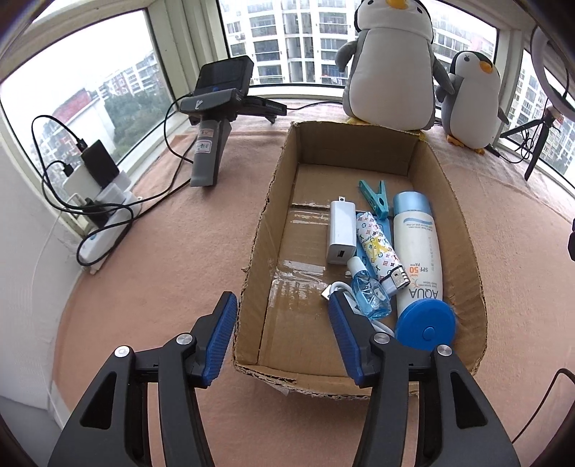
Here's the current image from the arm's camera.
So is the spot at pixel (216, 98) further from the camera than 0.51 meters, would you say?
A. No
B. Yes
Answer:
A
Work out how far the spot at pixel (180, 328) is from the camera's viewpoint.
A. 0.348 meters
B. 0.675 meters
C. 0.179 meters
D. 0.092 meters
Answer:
C
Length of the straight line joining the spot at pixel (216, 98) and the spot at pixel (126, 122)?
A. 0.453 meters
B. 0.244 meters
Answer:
B
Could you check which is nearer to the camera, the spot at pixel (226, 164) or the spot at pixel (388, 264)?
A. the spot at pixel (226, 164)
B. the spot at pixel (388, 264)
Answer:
B
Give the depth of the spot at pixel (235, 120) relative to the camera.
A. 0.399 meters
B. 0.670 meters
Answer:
A
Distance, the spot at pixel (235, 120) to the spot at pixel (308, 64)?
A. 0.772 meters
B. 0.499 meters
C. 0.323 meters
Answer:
B
